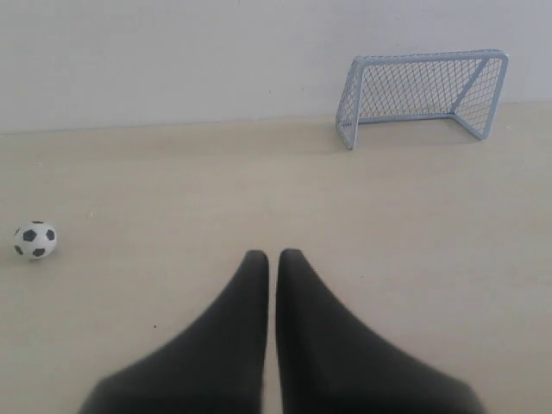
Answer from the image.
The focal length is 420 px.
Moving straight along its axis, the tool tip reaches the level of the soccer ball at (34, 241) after 26.3 cm.
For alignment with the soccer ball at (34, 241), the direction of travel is left.
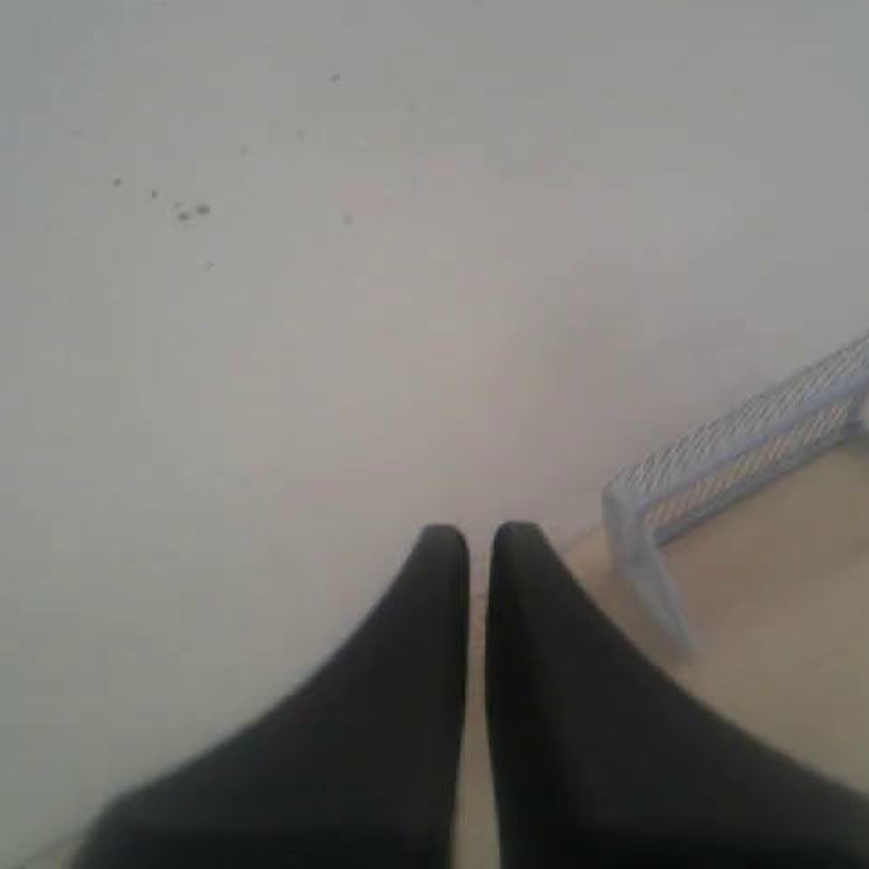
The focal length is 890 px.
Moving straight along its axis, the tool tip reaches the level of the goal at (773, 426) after 33.1 cm.
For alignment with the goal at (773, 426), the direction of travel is right.
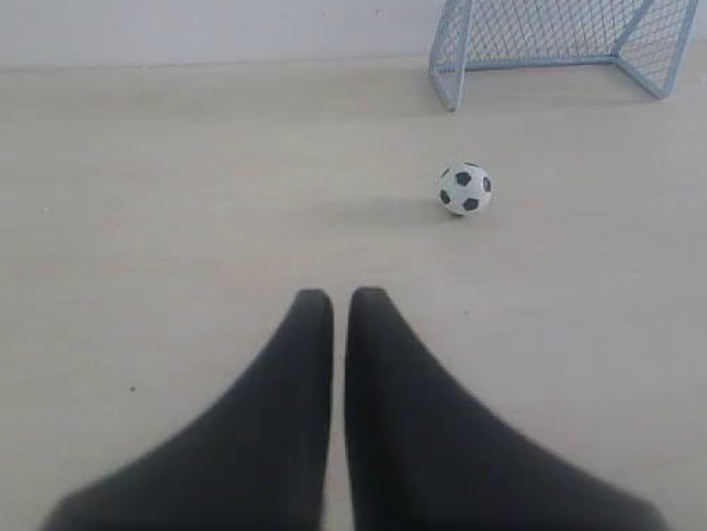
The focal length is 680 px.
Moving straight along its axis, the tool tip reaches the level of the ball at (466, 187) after 31.1 cm.
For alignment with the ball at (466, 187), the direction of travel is right.
